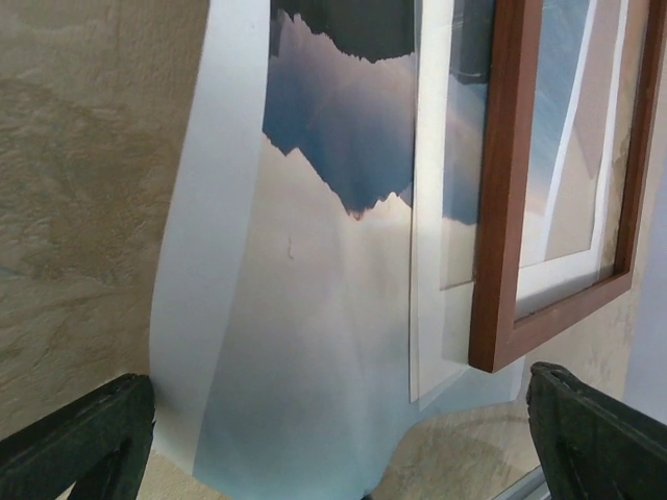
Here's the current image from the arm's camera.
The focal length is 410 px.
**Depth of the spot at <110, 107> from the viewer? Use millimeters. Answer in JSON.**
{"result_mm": 96}

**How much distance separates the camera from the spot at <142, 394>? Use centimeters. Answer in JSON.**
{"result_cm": 9.0}

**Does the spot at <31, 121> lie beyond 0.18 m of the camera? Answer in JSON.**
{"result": false}

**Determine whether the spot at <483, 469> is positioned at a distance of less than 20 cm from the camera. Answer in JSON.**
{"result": false}

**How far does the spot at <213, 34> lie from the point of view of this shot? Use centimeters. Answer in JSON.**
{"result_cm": 11.1}

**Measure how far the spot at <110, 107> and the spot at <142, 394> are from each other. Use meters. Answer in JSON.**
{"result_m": 0.067}

